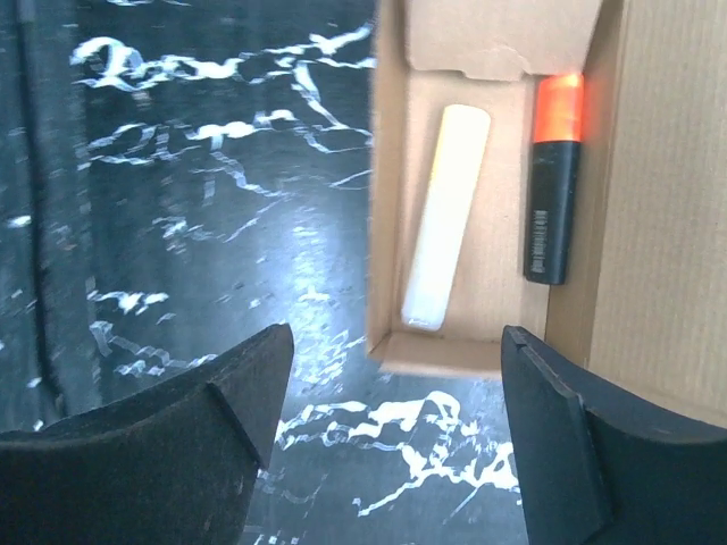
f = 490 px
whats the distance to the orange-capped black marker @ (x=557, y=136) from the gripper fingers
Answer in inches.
Something like 5.9 inches.
